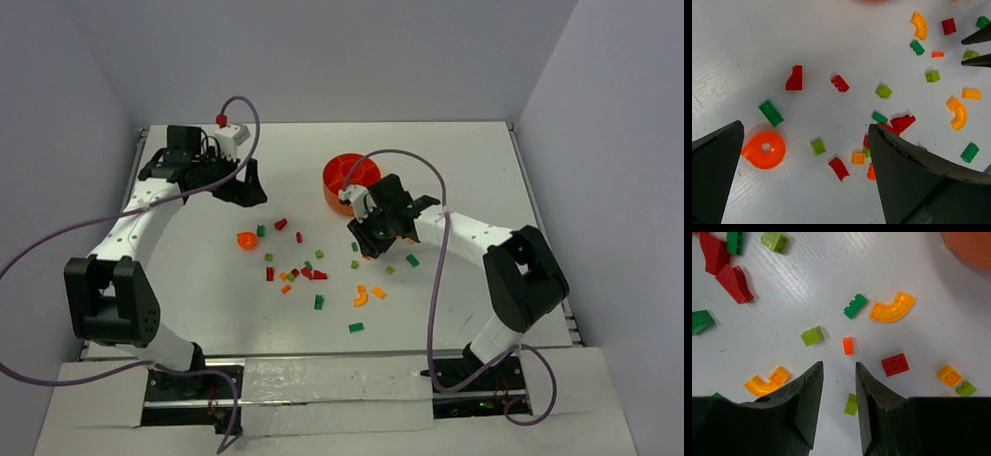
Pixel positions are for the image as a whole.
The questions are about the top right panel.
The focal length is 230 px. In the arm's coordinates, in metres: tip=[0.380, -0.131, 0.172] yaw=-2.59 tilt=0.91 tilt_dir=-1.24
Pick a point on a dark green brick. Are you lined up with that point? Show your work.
Dark green brick: at (771, 112)
Where the gripper would land if lowered straight down: (778, 112)
Error right in the image ≈ -0.009 m
Error up in the image ≈ -0.001 m
Image right, in the arm's axes = (cos(yaw), sin(yaw)) = (cos(-2.59), sin(-2.59)) = (-0.852, -0.524)
Image up, in the arm's axes = (-sin(yaw), cos(yaw)) = (0.524, -0.852)
Move = error right × image right + error up × image up = -0.009 × (-0.852, -0.524) + (-0.001) × (0.524, -0.852) = (0.007, 0.006) m
Target = tip + move = (0.380, -0.131) + (0.007, 0.006) = (0.387, -0.125) m
Length of the move = √(0.007² + 0.006²) = 0.009 m
Lined up (within 0.02 m)? 0.009 < 0.02, so yes
